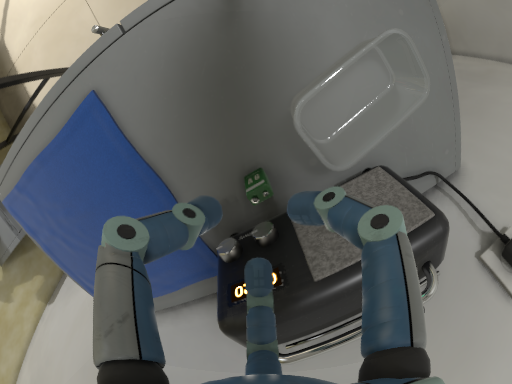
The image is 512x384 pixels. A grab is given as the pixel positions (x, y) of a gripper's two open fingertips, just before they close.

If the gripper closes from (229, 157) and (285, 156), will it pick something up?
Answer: No

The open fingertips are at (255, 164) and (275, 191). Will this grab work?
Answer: Yes

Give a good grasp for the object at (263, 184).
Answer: [[230, 184], [283, 182]]

